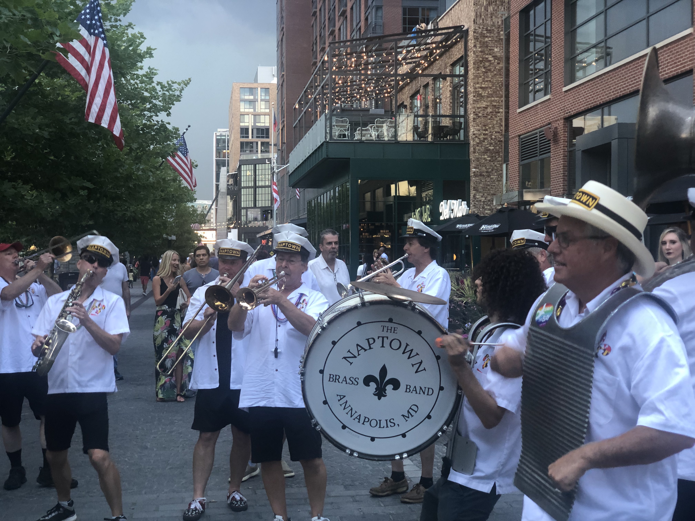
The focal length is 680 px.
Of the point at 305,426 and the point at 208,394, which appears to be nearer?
the point at 305,426

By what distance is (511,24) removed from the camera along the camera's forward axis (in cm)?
2225

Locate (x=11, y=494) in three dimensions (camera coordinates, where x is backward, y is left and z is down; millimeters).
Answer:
(-5570, 2737, 1909)

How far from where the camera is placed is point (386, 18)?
37.0m

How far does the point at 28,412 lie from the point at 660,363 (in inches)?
343

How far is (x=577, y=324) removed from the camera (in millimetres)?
2203

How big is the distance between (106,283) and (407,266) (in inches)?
585

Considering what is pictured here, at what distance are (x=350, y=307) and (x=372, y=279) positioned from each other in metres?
0.97

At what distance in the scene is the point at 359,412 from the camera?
10.9ft

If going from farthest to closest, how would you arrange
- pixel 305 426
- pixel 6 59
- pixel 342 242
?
pixel 342 242 > pixel 6 59 > pixel 305 426

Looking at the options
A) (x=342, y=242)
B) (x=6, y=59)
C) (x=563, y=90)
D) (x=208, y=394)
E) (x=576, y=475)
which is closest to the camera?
(x=576, y=475)

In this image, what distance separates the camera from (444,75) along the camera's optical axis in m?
25.5

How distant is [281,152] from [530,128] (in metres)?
48.3

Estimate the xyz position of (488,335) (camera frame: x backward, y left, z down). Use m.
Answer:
(-3.04, -0.63, 0.33)

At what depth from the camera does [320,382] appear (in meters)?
3.40

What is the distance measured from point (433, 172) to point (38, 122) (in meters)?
16.3

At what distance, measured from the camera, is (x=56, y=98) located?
42.9 ft

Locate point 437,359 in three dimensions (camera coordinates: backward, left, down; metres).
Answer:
(-3.24, -0.42, 0.47)

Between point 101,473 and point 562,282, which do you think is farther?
point 101,473

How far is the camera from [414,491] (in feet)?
17.7

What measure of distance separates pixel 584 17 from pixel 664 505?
714 inches

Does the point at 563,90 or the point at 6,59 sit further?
the point at 563,90

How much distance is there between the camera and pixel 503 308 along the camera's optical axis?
10.3 feet
